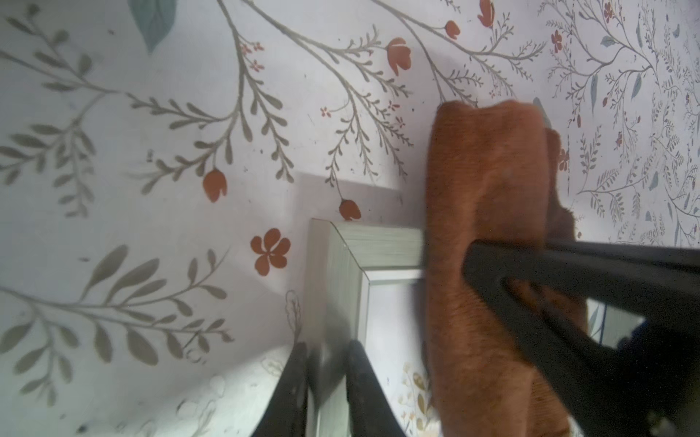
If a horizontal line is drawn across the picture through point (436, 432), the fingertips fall above it.
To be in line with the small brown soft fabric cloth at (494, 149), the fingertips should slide 65 mm to the right.
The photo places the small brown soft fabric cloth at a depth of 99 mm.
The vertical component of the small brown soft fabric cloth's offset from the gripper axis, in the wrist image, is 66 mm up.
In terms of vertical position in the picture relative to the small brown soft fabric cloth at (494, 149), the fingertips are further down.
